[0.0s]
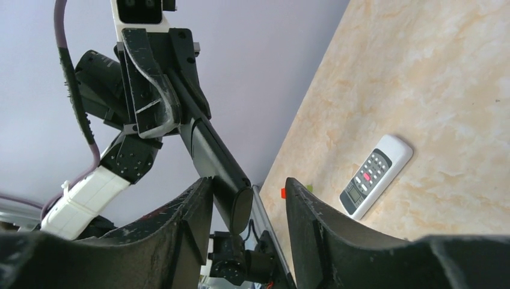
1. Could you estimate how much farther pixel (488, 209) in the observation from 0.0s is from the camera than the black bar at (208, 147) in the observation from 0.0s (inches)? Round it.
Pixel (488, 209) in the observation from 0.0s is 4 inches farther back.
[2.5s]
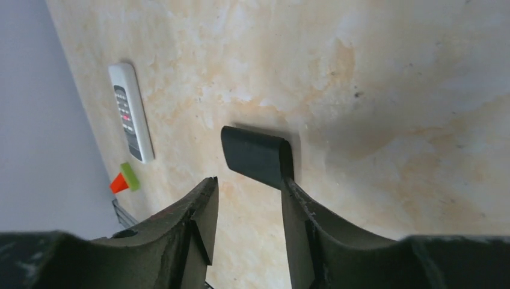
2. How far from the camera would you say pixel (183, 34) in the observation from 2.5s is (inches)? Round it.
That's 9 inches.
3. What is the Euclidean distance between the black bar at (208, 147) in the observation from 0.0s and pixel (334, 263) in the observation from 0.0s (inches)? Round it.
Best guess: 4 inches.
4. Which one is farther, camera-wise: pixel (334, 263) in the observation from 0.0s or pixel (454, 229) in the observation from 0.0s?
Pixel (454, 229) in the observation from 0.0s is the more distant one.
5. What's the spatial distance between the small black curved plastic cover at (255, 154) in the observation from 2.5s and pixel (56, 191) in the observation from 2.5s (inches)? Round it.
My estimate is 27 inches.
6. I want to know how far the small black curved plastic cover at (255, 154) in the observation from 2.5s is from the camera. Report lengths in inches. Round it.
7 inches from the camera.
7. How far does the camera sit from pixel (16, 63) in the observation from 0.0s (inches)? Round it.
24 inches.
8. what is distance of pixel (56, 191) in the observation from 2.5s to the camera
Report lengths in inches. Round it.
Depth: 26 inches.
